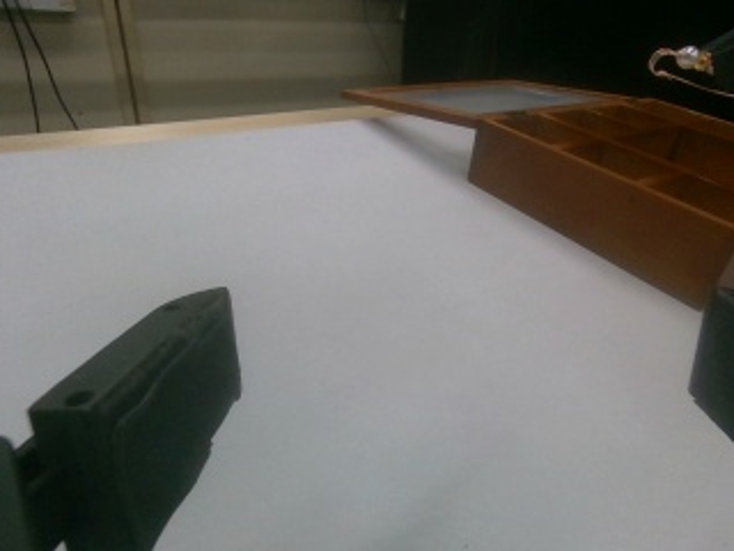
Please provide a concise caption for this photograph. An open brown box with compartments rests on a pale surface in front of a robotic gripper.
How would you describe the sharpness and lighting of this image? The image is somewhat soft and dimly lit, with a very dark area in the upper right background.
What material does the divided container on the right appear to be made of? It appears to be made of wood.
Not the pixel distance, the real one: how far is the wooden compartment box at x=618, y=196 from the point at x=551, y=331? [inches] 4.2 inches
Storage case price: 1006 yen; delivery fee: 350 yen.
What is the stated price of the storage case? The stated price of the storage case is 1006 yen.
